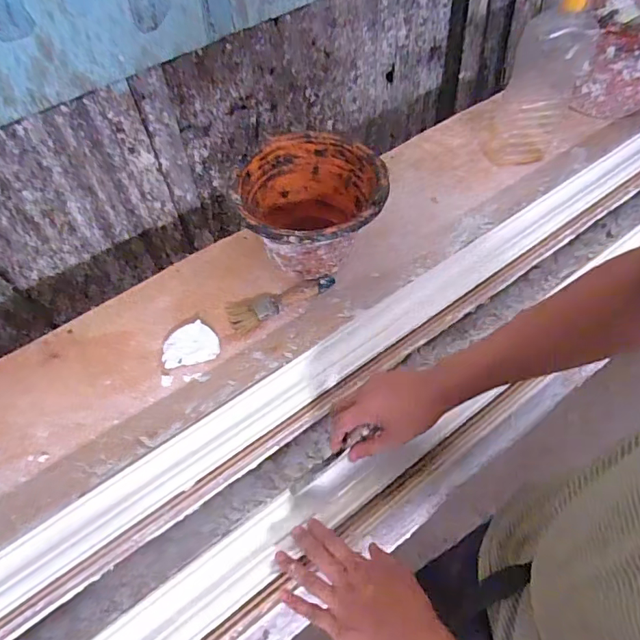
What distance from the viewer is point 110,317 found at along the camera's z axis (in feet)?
2.58

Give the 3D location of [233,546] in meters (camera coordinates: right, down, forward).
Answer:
(-0.101, 0.262, 0.527)

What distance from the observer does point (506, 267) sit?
2.553ft

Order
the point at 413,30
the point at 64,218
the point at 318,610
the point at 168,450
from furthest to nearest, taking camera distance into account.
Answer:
1. the point at 413,30
2. the point at 64,218
3. the point at 168,450
4. the point at 318,610

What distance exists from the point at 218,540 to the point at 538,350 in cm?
41.8

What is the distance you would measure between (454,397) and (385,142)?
4.583 ft

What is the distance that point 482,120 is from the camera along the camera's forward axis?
1.12 meters

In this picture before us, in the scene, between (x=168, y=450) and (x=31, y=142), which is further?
(x=31, y=142)

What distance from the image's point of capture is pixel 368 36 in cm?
140.7

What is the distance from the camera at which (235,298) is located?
2.662ft

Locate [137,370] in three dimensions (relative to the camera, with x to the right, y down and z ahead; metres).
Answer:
(-0.296, 0.082, 0.730)

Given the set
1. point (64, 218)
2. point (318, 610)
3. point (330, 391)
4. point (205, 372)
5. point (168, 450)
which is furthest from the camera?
point (64, 218)

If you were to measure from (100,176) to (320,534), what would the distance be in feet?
3.40

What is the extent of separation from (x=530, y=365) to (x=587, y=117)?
84.5cm

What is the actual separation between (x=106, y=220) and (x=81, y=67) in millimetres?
413

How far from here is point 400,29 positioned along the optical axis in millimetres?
1483

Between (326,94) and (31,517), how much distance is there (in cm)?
129.1

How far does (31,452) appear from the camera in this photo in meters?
0.65

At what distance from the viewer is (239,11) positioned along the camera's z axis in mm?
1044

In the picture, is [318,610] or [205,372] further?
[205,372]

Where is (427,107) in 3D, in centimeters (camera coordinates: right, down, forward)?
(38.7, -77.1, 172.6)

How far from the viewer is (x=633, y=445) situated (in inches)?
14.65

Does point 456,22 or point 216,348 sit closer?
point 216,348
